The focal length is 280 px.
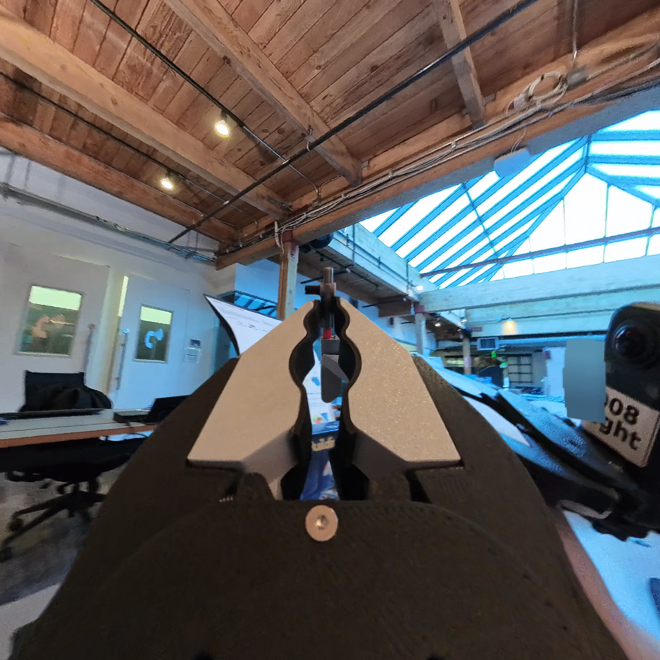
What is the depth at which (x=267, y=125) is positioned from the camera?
8.989 ft

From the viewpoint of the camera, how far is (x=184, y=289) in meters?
4.59

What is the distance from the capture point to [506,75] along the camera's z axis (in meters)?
2.22

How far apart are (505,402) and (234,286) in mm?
4918

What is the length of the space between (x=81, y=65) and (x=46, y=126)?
1133 mm

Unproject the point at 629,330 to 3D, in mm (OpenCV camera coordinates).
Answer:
(153, 0, 142)

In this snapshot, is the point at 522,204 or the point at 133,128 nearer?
the point at 133,128

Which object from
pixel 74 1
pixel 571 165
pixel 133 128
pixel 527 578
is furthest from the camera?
pixel 571 165

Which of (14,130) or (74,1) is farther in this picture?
(14,130)

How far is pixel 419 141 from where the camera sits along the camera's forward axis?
2745mm

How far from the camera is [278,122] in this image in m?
2.71

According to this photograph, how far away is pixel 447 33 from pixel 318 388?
238.1cm

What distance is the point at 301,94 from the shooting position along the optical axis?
95.26 inches

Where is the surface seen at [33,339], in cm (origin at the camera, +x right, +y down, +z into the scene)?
(-342.8, 10.9, 320.5)

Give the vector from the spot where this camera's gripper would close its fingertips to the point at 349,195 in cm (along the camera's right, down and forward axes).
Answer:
(21.6, -150.5, 297.3)

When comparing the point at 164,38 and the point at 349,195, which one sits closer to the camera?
the point at 164,38

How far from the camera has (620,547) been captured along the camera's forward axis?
55.9 cm

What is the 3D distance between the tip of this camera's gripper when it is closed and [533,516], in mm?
118

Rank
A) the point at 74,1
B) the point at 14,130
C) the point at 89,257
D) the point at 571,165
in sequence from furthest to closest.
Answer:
the point at 571,165
the point at 89,257
the point at 14,130
the point at 74,1

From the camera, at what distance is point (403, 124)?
2678 millimetres

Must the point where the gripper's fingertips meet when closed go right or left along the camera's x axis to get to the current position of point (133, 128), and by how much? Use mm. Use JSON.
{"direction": "left", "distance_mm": 1764}

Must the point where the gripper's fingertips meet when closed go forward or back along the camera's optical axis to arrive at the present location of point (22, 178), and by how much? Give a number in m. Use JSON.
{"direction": "forward", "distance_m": 3.109}

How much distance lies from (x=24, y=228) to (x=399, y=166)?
431.9 cm

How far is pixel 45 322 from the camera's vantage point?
3.29m

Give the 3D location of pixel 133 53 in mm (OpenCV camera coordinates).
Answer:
(-1537, -2167, 2170)

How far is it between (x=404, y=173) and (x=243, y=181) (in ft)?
6.21

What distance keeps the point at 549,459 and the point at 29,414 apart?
7.081 ft
